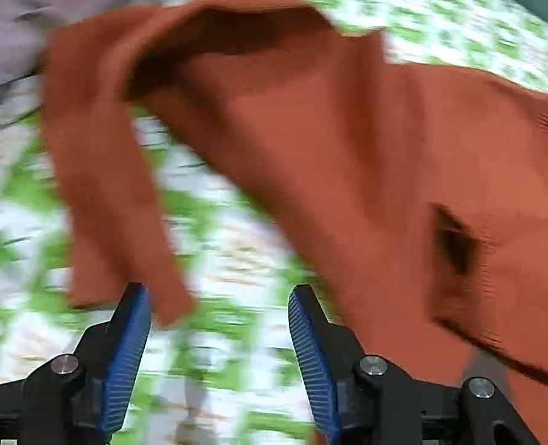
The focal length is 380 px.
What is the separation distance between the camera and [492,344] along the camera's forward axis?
0.540ft

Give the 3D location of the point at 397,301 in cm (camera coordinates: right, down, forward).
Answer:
(6.6, 4.2, 18.9)

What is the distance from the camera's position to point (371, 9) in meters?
0.276

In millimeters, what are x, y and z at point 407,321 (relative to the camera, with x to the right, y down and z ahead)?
(71, 53, 186)

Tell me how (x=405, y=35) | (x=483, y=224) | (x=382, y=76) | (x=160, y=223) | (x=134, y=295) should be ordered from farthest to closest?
(x=405, y=35) → (x=382, y=76) → (x=483, y=224) → (x=160, y=223) → (x=134, y=295)

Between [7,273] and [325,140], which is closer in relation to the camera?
[7,273]

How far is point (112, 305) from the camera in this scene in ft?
0.516

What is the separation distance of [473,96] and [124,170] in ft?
0.859

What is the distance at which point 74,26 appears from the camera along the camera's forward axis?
0.177 metres

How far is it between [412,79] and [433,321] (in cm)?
16.7

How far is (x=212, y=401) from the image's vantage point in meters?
0.154

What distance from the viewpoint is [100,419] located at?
6.0 centimetres

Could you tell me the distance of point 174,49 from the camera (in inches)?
7.45

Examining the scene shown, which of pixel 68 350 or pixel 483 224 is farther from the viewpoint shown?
pixel 483 224

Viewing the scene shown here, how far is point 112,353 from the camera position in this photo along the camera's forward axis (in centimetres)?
7.6

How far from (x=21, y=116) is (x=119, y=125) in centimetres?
6.9

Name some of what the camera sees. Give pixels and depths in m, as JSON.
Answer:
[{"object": "rust-orange sweater", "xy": [440, 165], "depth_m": 0.210}]

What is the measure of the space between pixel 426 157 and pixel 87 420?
0.696 ft
